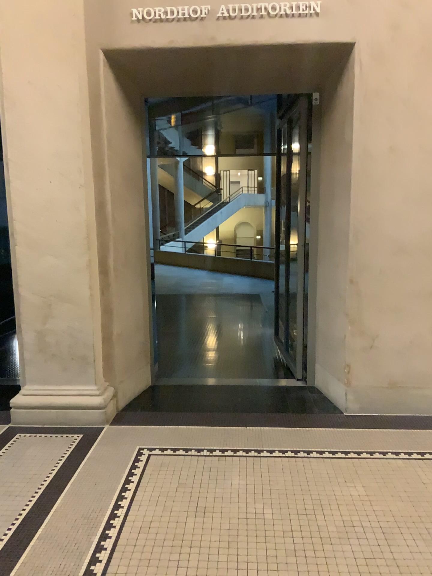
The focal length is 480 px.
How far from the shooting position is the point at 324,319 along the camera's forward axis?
13.4 ft

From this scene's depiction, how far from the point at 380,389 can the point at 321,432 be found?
0.65 metres

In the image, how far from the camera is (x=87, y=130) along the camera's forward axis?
3369 millimetres

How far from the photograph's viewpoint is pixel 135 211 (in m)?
3.89

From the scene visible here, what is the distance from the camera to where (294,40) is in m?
3.34

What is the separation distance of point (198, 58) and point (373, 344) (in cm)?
248

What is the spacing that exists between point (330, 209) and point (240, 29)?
1499 mm

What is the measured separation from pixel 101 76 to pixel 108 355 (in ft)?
6.86

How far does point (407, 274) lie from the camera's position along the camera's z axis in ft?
11.6

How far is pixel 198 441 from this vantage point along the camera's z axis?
3264 millimetres

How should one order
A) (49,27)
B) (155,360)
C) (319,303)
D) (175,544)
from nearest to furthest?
(175,544) < (49,27) < (319,303) < (155,360)

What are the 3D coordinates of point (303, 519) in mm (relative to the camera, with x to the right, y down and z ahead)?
(448, 1202, 2416)

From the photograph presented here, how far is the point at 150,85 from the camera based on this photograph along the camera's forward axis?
386 cm

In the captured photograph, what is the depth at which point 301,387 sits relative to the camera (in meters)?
4.32

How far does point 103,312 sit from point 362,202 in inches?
82.8

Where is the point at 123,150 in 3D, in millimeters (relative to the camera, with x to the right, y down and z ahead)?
(-720, -1032, 3771)

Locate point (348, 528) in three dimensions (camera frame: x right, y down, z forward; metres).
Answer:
(0.66, 1.21, 2.35)

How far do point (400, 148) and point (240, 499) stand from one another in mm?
2555

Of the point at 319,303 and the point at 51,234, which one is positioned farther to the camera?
the point at 319,303

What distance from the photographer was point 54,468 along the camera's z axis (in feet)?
9.60

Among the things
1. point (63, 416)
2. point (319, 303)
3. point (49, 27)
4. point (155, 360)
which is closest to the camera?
point (49, 27)

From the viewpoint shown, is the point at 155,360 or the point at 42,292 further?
the point at 155,360

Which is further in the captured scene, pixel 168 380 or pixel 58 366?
pixel 168 380
